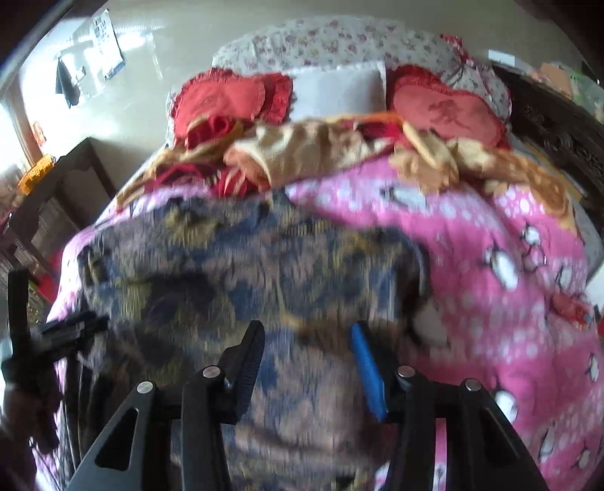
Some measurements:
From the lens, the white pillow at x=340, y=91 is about 48.7 centimetres away.
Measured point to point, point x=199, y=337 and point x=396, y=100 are 74.8 centimetres apart.
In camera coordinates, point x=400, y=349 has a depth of 14.5 centimetres.
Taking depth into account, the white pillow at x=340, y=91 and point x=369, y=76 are 11.8 centimetres apart.
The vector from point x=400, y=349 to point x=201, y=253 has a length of 18.4 centimetres.
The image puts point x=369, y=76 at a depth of 47.9 centimetres.
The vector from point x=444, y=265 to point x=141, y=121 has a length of 152.7 centimetres.
